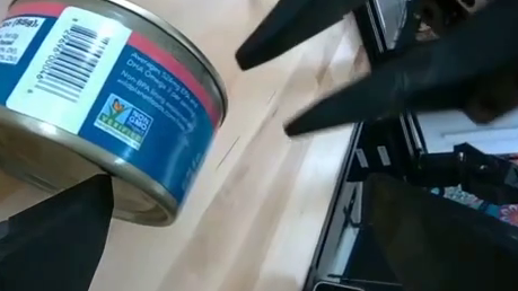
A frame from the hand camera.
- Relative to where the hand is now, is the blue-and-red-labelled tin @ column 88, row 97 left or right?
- left
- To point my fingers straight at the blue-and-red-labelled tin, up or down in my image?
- up
